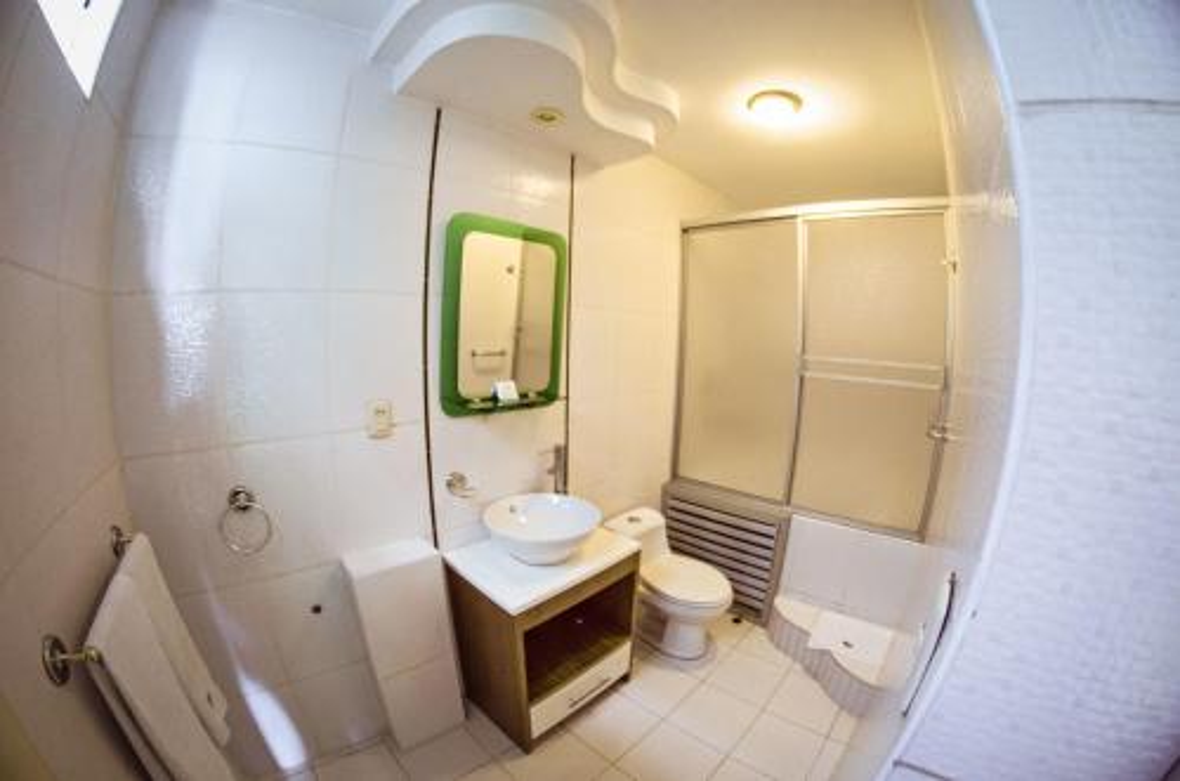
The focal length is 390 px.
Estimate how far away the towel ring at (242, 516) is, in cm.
116.2
